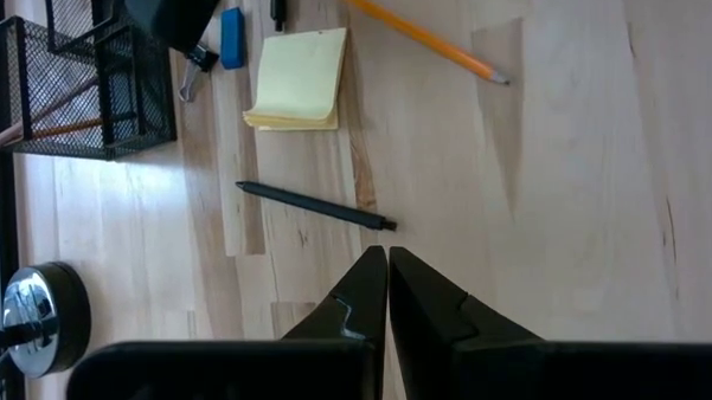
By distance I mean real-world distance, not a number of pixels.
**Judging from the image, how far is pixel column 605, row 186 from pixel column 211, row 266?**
about 30.7 centimeters

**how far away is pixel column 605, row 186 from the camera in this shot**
about 21.1 centimeters

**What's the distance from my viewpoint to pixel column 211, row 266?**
about 34.3 centimeters

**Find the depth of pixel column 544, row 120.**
about 22.5 centimeters

